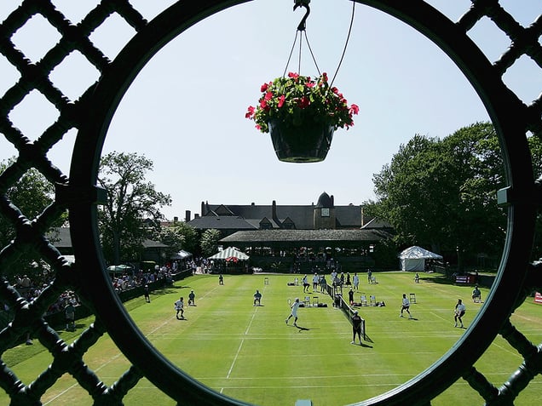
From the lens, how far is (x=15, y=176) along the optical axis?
2.39m

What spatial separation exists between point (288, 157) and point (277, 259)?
53301 mm

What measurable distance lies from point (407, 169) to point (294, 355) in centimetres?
3248

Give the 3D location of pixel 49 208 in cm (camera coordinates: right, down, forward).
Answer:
(-104, 2, 238)

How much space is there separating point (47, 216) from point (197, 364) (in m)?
14.5

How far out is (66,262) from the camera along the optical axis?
2.36m

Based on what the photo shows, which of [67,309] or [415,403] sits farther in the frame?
[67,309]

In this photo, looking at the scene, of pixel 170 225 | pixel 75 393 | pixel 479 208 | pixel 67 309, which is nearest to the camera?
pixel 75 393

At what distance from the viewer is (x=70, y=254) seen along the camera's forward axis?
2008 inches

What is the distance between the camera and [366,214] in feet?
215

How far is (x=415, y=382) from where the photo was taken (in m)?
2.23

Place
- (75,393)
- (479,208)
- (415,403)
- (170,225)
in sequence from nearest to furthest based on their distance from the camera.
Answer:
(415,403)
(75,393)
(479,208)
(170,225)

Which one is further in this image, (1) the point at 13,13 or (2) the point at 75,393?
(2) the point at 75,393

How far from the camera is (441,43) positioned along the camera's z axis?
7.73 ft

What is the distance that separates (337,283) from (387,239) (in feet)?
81.7

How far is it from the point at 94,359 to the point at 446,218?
3285cm

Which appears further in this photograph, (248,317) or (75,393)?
(248,317)

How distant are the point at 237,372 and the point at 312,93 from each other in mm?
12965

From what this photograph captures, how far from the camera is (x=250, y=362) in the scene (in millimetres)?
15849

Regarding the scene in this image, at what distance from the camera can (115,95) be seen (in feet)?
7.71

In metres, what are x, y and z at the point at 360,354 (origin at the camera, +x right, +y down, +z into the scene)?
(3.05, 5.18, 16.55)

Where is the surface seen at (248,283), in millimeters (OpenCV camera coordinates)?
(-1896, 6834, 41907)

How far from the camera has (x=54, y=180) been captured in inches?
92.5
